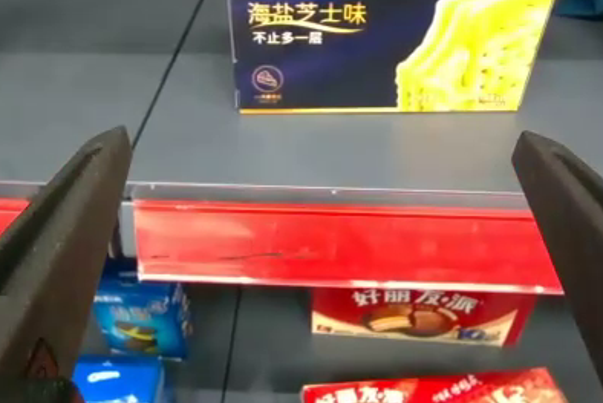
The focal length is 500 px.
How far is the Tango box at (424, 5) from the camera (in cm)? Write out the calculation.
Physical size ≈ 16.1 cm
Edge pixels: (229, 8), (552, 4)
Size in pixels = √((552 − 229)² + (8 − 4)²) = 323 px
Distance = focal length × physical size / size in pixels = 500 × 16.1 / 323 = 24.9 cm
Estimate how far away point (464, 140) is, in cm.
26.8
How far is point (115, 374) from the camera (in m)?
0.440
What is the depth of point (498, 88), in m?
0.276
